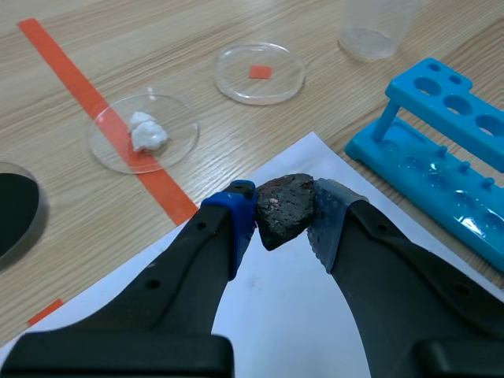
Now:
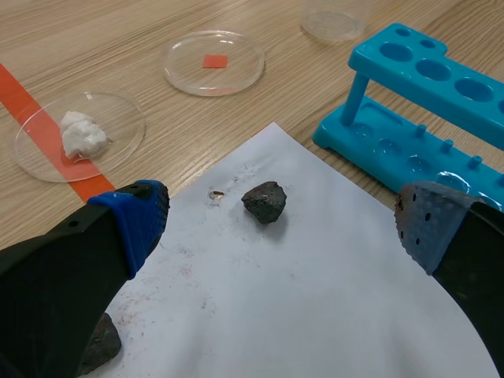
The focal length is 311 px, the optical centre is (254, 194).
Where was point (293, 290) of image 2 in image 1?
[323, 279]
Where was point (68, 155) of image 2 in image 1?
[135, 150]
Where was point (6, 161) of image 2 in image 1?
[83, 151]
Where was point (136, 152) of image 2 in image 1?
[192, 151]
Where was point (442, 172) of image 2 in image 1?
[458, 190]
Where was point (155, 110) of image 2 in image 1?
[207, 114]
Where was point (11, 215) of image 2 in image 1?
[90, 198]
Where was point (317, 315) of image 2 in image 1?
[342, 301]
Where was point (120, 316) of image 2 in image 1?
hidden
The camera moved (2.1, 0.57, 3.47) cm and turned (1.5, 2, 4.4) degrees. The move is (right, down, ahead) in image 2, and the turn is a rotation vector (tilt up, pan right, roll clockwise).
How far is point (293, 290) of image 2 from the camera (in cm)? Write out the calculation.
Match in image 1: (323, 279)
Lens distortion: small
Without the rotation = (323, 279) rotated by (-1.5, -2, -4.4) degrees = (319, 282)
Parallax in x = 319 - 293 = 26 px
Pixels from centre = 319 - 254 = 65 px
Depth = (focal length × move right - pixels from centre × move ahead) / parallax = (311 × 2.1 - 65 × 3.47) / 26 = (653.1 - 225.55) / 26 = 427.55 / 26 = 16.4 cm
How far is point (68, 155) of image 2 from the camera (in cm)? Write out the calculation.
Match in image 1: (135, 150)
Lens distortion: small
Without the rotation = (135, 150) rotated by (-1.5, -2, -4.4) degrees = (120, 167)
Parallax in x = 120 - 68 = 52 px
Pixels from centre = 120 - 254 = -134 px
Depth = (focal length × move right - pixels from centre × move ahead) / parallax = (311 × 2.1 - (-134) × 3.47) / 52 = (653.1 - (-464.98)) / 52 = 1118.08 / 52 = 21.5 cm
